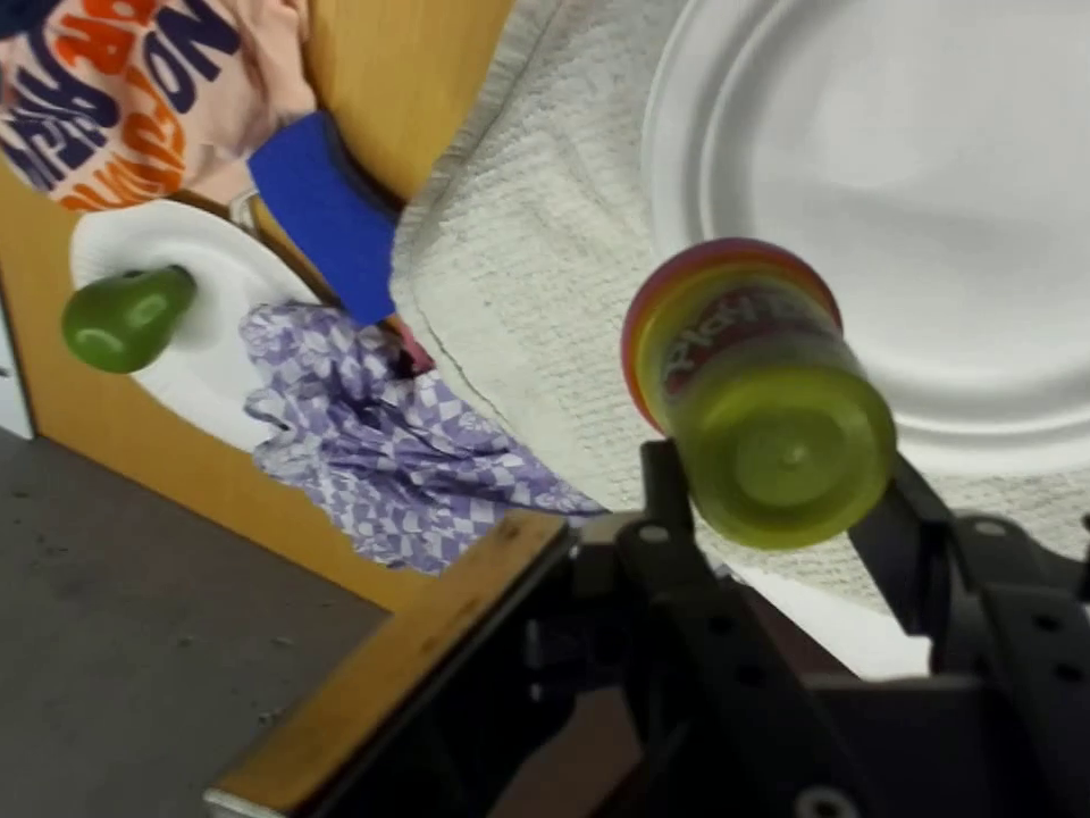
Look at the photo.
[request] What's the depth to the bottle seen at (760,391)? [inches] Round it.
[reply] The bottle seen at (760,391) sits about 5 in away.
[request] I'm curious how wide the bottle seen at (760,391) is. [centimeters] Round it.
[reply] Probably around 3 cm.
